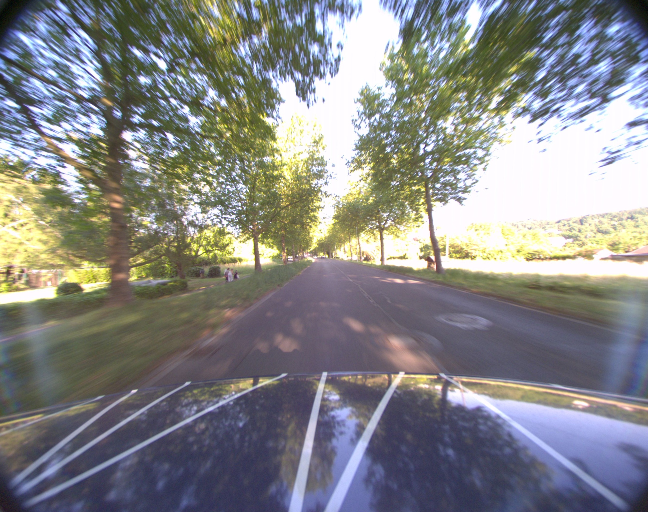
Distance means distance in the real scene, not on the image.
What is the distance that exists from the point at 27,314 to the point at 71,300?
202 centimetres

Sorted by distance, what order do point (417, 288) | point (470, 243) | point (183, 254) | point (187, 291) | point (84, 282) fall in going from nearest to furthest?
point (417, 288), point (187, 291), point (183, 254), point (84, 282), point (470, 243)

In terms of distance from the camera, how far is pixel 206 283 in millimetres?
23888

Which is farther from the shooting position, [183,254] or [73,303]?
[183,254]

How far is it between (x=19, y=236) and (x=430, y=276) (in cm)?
2611

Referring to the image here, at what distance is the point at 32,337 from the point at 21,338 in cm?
36

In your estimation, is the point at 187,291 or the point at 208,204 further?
the point at 187,291

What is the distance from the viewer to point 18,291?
64.0ft

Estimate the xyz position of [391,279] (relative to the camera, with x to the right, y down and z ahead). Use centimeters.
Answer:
(407, 130, 1391)

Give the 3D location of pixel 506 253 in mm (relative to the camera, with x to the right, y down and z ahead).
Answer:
(36770, -973, 46133)

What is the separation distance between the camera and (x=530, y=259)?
47980mm

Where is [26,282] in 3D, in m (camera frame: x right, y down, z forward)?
(-26.56, 2.09, 20.22)

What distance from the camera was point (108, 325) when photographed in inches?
212

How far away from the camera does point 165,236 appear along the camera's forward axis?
1697 cm

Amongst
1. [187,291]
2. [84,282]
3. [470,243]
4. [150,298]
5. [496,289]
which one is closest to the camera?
[496,289]

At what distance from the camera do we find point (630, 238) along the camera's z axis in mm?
40758

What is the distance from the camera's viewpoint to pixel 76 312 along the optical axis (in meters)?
10.3

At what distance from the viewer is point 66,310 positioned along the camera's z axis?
999 centimetres

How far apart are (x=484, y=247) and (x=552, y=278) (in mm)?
36751

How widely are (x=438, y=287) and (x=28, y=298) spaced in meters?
28.7

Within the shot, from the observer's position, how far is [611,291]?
11.7 meters

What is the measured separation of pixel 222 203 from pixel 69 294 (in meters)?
10.1

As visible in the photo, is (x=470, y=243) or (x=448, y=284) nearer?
(x=448, y=284)
